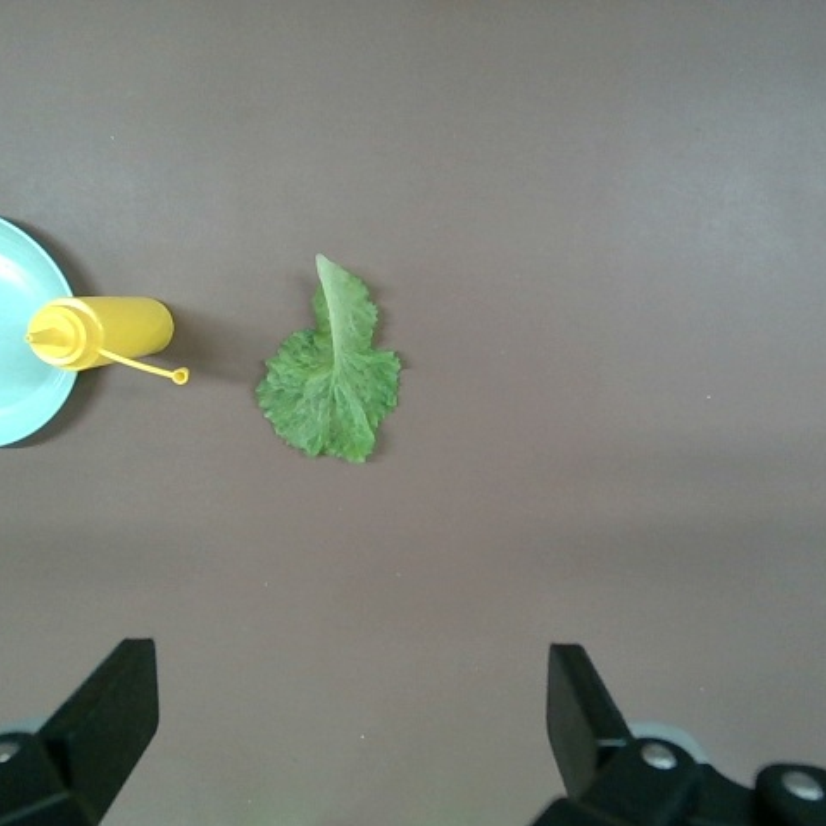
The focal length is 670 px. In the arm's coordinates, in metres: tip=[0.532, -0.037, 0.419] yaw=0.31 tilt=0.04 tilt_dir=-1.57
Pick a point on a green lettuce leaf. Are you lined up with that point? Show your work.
Green lettuce leaf: at (333, 366)
Where the gripper would land: (391, 410)
Error right in the image ≈ -0.047 m
Error up in the image ≈ 0.040 m
Image right, in the arm's axes = (cos(yaw), sin(yaw)) = (cos(0.31), sin(0.31)) = (0.952, 0.305)
Image up, in the arm's axes = (-sin(yaw), cos(yaw)) = (-0.305, 0.952)
Move = error right × image right + error up × image up = -0.047 × (0.952, 0.305) + 0.040 × (-0.305, 0.952) = (-0.057, 0.024) m
New position = tip + move = (0.532, -0.037) + (-0.057, 0.024) = (0.475, -0.013) m
Distance to move = √((-0.057)² + 0.024²) = 0.062 m
Lined up (within 0.02 m)? 0.062 ≥ 0.02, so no
